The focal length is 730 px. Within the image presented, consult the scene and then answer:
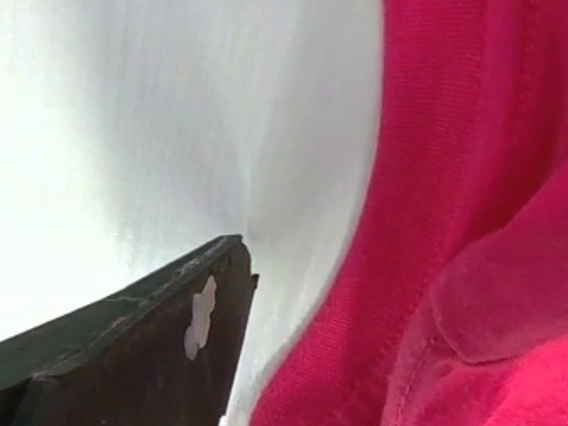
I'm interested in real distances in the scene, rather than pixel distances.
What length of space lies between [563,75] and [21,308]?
0.13 m

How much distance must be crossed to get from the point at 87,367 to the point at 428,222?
7.2cm

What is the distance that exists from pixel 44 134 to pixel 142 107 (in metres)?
0.02

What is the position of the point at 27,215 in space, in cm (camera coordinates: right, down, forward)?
(-5.2, 0.0, 17.1)

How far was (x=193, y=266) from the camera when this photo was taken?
0.443 ft

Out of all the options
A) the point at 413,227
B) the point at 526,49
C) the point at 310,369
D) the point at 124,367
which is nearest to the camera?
the point at 124,367

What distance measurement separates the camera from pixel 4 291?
0.598 ft

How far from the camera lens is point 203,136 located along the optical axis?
0.501 feet

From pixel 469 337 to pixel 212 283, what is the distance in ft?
0.16

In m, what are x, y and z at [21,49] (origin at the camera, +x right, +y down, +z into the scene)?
(-0.049, -0.031, 0.152)

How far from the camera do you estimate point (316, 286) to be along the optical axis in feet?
0.54

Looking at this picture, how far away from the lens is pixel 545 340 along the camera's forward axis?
0.14 m

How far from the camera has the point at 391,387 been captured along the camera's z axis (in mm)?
156

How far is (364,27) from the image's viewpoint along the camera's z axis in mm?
135

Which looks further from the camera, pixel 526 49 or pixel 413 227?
pixel 413 227

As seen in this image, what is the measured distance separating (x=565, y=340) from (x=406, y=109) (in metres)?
0.06

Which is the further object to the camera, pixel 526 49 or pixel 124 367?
pixel 526 49

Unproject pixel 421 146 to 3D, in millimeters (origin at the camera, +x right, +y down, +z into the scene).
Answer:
(26, -13, 138)

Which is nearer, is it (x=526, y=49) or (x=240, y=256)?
(x=526, y=49)

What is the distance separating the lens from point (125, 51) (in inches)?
5.82

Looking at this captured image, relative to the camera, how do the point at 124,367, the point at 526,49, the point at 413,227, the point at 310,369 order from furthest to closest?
1. the point at 310,369
2. the point at 413,227
3. the point at 526,49
4. the point at 124,367

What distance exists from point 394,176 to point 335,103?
0.02m

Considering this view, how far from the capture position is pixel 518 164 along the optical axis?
133 millimetres
